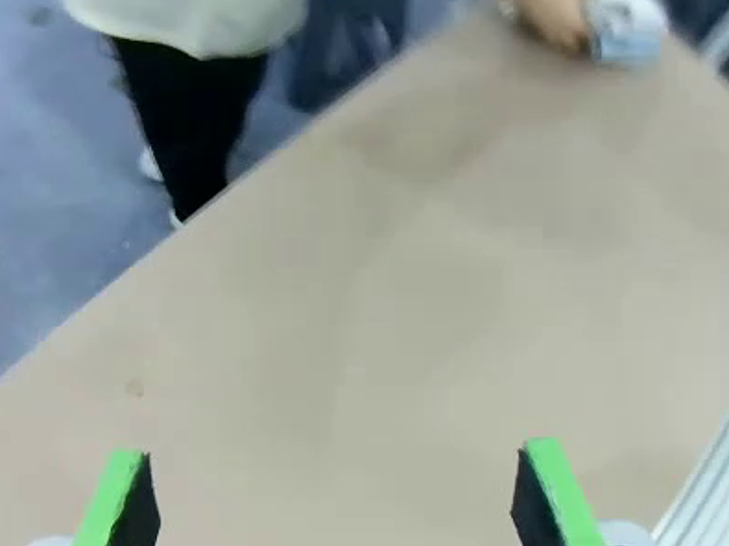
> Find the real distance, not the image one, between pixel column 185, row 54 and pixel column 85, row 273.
36.2 inches
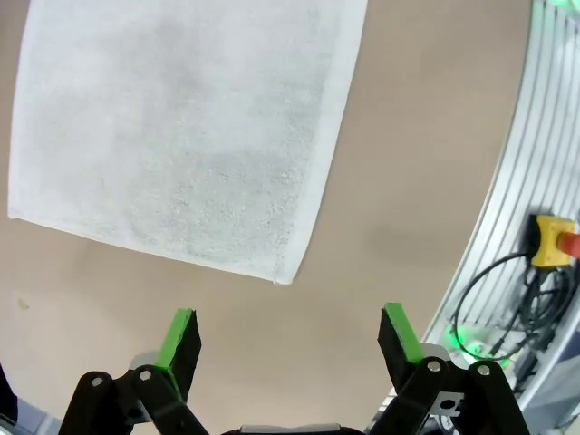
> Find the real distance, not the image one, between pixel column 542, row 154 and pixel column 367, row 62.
15.0 inches
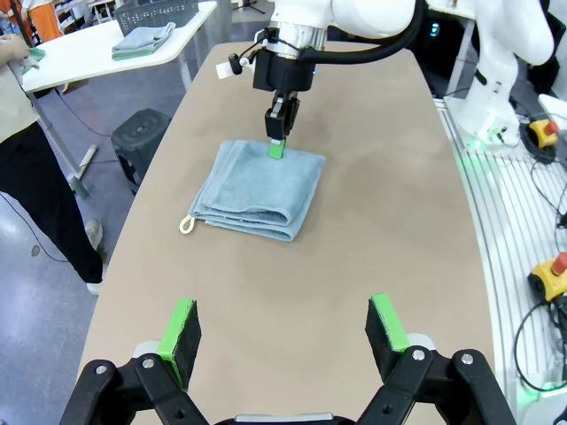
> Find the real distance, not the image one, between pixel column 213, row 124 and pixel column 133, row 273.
13.8 inches
